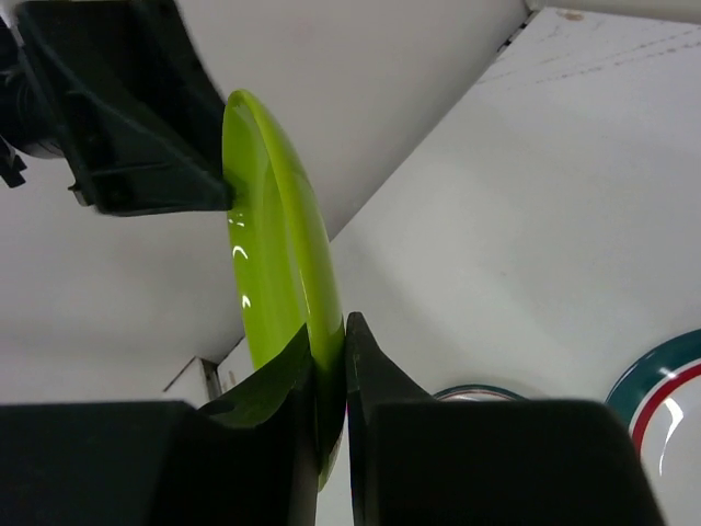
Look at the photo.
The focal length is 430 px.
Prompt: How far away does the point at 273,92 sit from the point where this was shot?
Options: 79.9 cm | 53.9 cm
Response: 53.9 cm

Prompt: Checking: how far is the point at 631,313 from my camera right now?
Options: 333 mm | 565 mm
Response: 333 mm

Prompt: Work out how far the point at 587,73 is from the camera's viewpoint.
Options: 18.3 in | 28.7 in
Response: 18.3 in

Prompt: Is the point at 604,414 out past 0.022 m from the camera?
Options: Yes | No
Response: Yes

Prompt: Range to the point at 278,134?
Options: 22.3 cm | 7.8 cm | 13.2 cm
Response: 13.2 cm

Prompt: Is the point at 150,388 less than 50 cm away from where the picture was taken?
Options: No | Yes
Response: No

